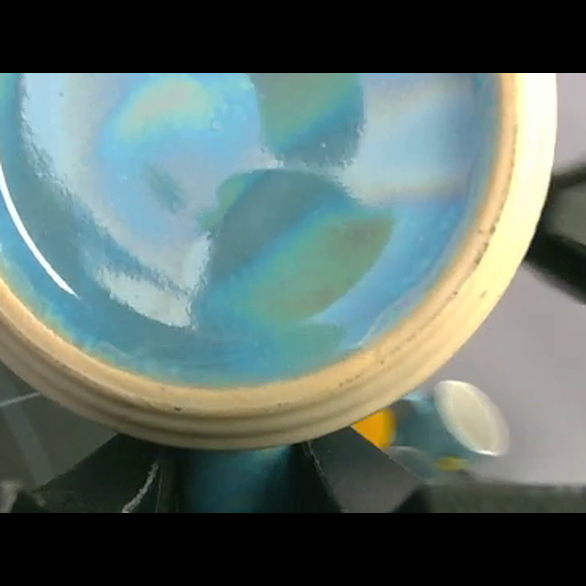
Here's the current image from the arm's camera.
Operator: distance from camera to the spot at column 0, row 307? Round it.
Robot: 0.08 meters
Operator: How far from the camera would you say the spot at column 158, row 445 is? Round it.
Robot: 0.10 meters
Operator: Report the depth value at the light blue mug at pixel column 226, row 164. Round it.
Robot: 0.08 meters
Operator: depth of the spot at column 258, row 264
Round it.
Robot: 0.08 meters
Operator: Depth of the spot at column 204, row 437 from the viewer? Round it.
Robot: 0.08 meters
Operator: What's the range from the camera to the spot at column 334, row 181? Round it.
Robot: 0.08 meters
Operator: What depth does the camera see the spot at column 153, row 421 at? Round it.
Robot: 0.08 meters
